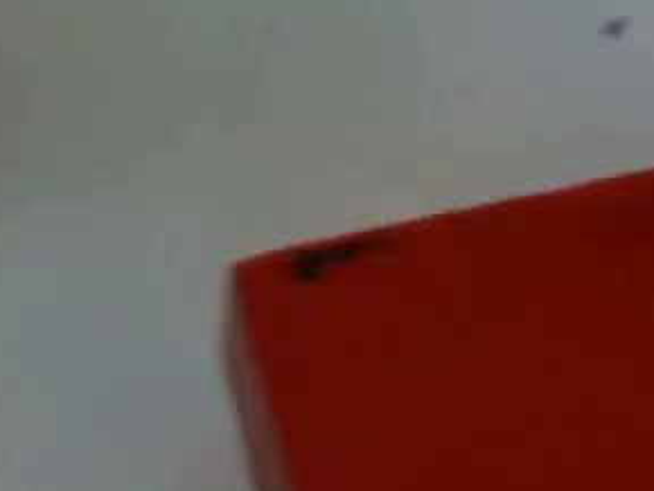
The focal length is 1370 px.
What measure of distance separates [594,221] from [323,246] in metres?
0.027

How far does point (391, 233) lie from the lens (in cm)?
13.9

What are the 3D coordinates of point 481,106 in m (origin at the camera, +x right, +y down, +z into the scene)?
(0.021, -0.019, 0.195)

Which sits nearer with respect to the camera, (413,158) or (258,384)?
(258,384)

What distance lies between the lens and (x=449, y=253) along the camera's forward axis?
138mm

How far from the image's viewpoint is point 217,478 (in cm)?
17.9

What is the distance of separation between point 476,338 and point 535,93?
70 millimetres

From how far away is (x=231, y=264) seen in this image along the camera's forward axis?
186mm

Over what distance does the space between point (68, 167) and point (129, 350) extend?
27 mm

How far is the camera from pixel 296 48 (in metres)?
0.194

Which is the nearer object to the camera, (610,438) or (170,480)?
(610,438)

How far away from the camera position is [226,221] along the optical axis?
0.187 m

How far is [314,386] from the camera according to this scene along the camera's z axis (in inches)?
5.21

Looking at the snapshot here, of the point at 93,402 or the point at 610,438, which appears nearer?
the point at 610,438

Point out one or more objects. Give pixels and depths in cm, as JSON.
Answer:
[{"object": "block", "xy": [531, 447], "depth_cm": 13.3}]

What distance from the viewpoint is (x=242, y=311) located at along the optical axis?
13.6 cm

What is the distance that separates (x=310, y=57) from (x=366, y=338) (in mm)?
70

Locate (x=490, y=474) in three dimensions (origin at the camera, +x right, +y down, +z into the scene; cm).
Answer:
(1.5, 2.2, 13.2)
